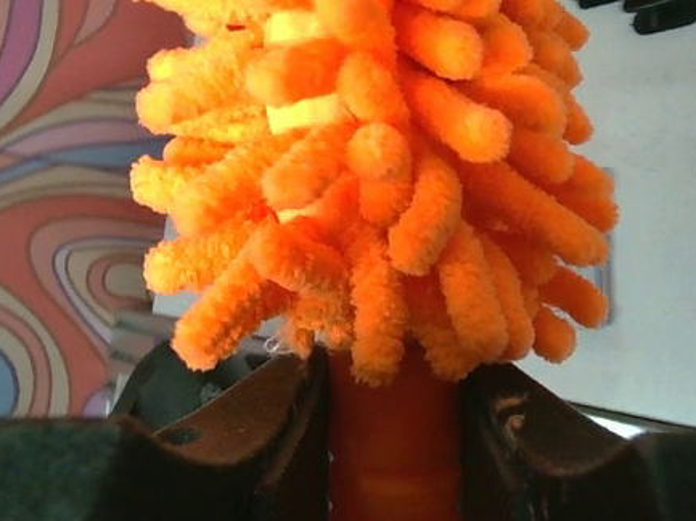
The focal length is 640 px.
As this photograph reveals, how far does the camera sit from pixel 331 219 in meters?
0.097

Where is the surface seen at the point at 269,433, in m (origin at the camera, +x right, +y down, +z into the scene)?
(-0.009, 0.021, 0.079)

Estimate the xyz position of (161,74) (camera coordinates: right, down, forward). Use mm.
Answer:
(-31, -31, 109)

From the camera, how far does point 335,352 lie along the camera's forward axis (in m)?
0.110

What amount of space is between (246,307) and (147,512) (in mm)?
55

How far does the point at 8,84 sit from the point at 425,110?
58.2 cm

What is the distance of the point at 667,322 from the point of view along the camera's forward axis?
0.974 feet

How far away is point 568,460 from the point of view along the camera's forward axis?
6.7 centimetres

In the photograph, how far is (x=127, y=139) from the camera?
65.4 centimetres

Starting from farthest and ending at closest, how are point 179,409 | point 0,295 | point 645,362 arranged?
point 0,295
point 179,409
point 645,362

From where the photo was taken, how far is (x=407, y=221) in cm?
9.5

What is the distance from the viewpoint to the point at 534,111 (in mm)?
101

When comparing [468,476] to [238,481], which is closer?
[238,481]

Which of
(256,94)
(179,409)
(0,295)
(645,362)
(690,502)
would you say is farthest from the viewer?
(0,295)

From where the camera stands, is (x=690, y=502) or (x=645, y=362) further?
(x=645, y=362)

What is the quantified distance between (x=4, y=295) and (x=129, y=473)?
2.017ft

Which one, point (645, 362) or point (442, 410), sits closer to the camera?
point (442, 410)

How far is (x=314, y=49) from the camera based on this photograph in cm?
9.2

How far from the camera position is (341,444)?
10.9 centimetres

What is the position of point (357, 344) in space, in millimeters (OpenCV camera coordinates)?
(2, 13, 99)

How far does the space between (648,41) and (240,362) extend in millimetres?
276

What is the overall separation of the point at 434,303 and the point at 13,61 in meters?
0.593

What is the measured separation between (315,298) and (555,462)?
0.046 m
